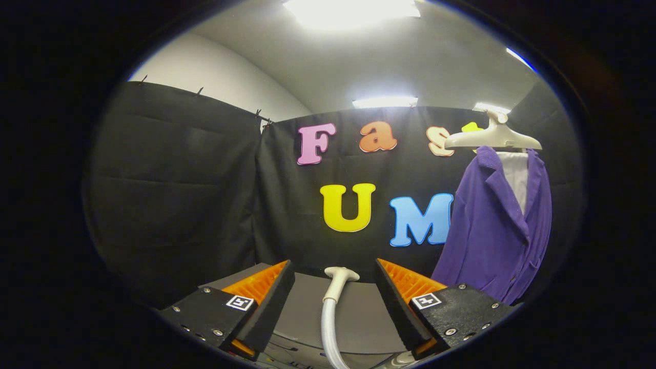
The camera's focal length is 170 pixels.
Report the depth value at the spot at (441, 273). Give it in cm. approximately 27.8 cm
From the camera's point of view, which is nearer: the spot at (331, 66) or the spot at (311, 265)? the spot at (311, 265)
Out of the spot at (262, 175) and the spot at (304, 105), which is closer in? the spot at (262, 175)
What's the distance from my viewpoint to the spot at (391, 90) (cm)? approximately 212.5 cm
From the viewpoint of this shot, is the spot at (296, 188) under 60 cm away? no
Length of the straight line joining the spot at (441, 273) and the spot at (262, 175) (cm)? approximately 111.9 cm
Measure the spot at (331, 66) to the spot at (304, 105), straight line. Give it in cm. approximately 108.3 cm
